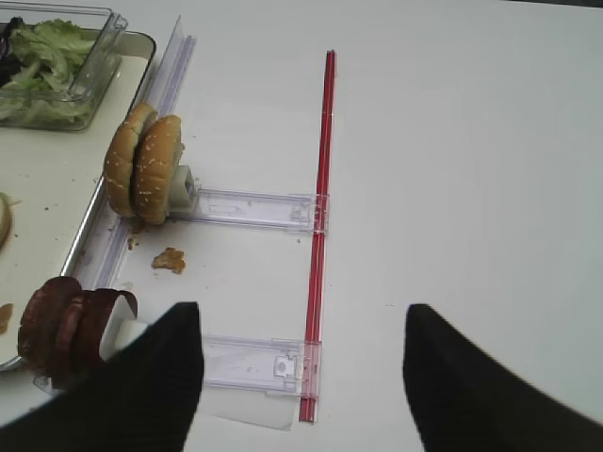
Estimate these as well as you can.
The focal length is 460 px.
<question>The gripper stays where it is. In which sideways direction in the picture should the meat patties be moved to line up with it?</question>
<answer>right</answer>
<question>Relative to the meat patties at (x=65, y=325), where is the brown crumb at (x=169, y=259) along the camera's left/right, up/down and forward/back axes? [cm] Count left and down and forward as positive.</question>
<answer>[-3.4, -3.0, +9.4]</answer>
